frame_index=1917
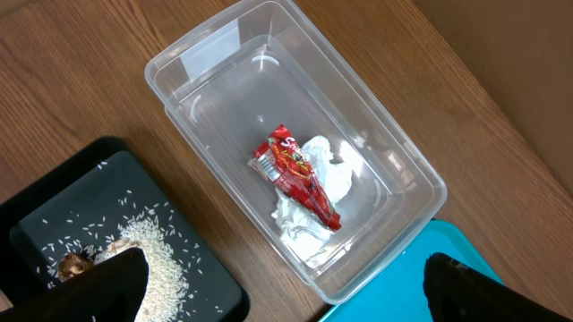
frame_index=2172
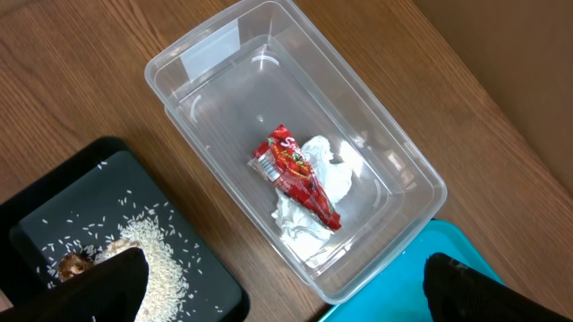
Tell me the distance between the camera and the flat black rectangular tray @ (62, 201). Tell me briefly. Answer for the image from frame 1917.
Somewhere near 35.4cm.
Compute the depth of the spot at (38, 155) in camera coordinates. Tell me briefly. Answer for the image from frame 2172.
Looks like 36.2cm.
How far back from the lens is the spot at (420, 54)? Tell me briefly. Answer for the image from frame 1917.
Somewhere near 47.1cm.
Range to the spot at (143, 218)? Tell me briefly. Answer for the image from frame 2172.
About 36.5cm from the camera.
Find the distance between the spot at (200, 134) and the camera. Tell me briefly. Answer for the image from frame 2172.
39.3cm or so.
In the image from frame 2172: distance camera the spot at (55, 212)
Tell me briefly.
35.1cm from the camera.
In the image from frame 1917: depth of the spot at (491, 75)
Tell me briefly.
The spot at (491, 75) sits about 45.7cm away.
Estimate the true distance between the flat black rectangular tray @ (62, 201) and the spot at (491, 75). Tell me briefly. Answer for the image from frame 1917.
Somewhere around 63.9cm.
